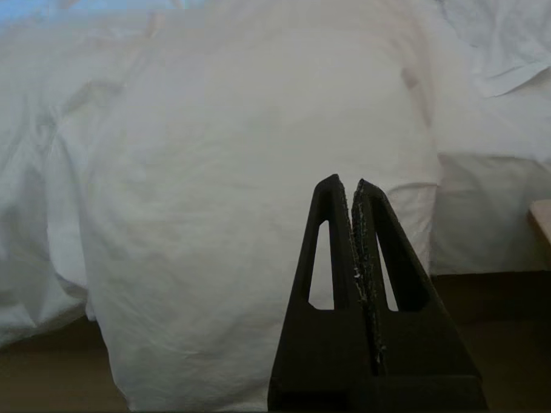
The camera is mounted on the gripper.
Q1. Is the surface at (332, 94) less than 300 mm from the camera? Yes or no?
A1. no

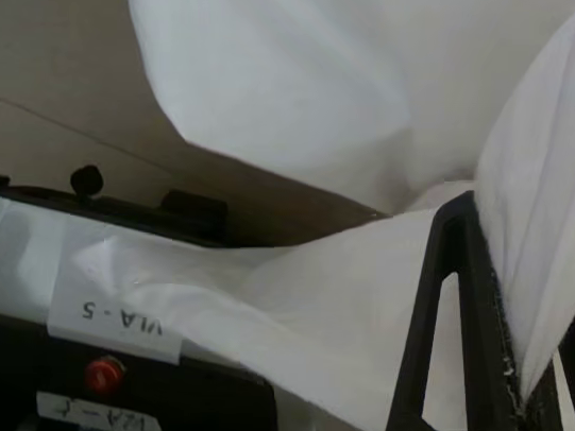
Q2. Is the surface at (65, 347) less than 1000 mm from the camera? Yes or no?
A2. yes

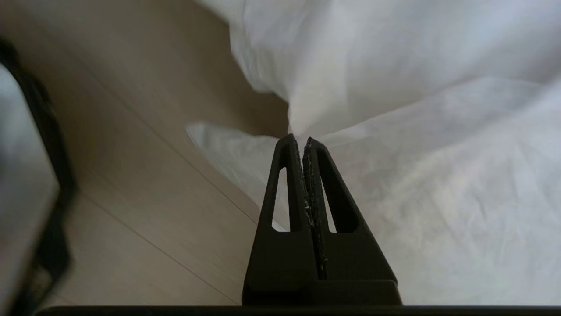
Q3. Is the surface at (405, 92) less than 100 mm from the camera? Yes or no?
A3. no

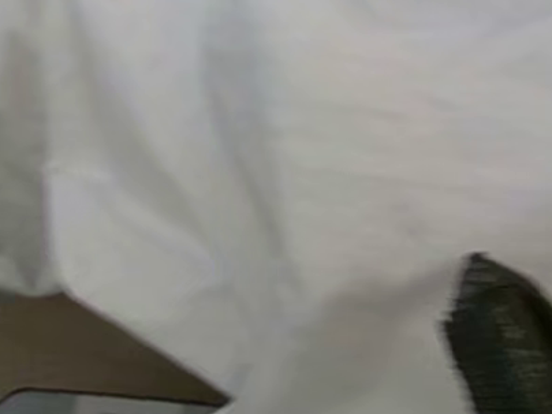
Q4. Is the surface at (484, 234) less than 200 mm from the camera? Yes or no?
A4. no

